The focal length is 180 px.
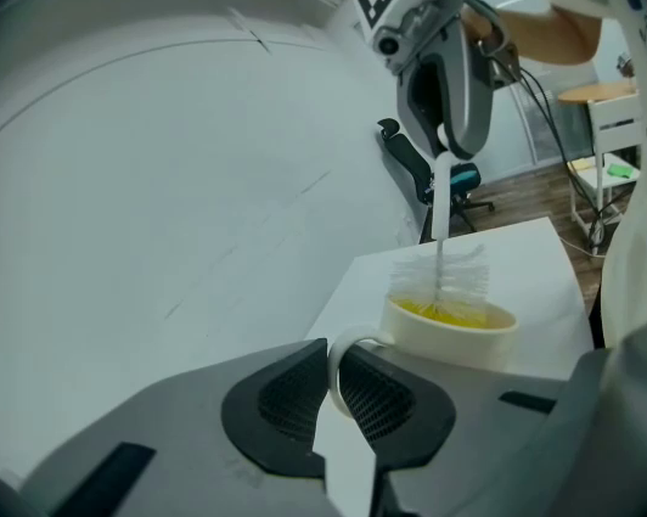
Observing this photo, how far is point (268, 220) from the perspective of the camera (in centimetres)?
71.5

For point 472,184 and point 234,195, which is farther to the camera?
point 472,184

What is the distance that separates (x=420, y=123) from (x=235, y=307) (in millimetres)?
674

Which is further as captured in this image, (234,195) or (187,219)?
(234,195)

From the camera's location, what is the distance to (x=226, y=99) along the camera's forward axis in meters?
0.62

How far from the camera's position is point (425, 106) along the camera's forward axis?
0.12 m

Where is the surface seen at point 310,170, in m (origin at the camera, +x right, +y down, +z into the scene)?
(-0.068, -0.454, 0.892)

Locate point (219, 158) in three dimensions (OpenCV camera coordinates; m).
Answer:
(-0.405, -0.383, 0.603)

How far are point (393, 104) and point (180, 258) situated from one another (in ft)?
8.45

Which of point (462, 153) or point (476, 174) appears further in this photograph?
point (476, 174)

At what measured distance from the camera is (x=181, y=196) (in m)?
0.51

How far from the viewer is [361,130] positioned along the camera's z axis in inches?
50.90

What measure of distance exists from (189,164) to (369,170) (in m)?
1.14

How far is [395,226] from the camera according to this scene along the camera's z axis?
1.39 meters

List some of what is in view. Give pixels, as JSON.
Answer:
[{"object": "handle", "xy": [335, 364]}]

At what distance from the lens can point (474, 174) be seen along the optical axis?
113.0cm

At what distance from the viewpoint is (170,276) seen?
0.48m

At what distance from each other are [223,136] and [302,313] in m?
0.81
